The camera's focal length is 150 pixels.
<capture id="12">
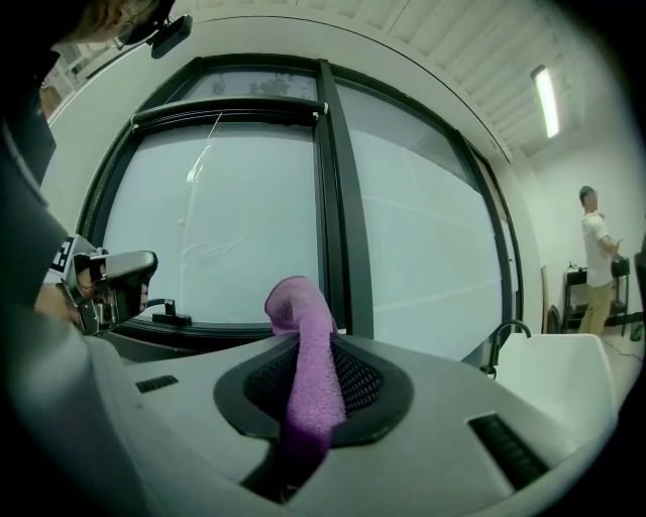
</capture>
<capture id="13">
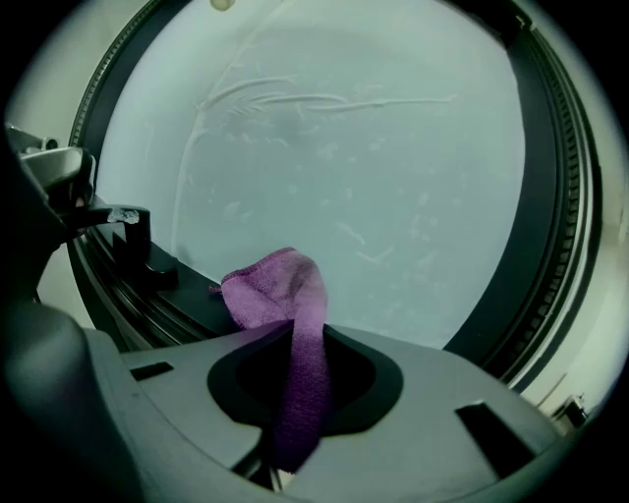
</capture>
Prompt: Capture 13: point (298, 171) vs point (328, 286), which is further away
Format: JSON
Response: {"result": "point (328, 286)"}

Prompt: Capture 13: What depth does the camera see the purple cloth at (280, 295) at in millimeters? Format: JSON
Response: {"result_mm": 122}

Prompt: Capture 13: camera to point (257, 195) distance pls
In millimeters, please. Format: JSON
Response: {"result_mm": 122}

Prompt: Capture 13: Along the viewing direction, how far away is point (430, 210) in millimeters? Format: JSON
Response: {"result_mm": 117}

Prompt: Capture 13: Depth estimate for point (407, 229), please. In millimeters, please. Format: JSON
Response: {"result_mm": 123}

